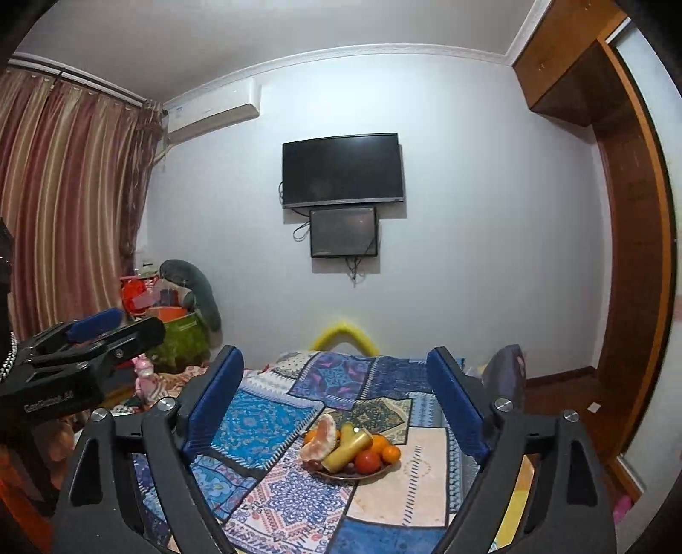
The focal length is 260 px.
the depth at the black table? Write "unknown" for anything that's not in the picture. unknown
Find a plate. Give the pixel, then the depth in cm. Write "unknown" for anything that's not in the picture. (380, 472), 39.0 centimetres
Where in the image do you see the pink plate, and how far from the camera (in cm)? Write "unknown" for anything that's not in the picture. unknown
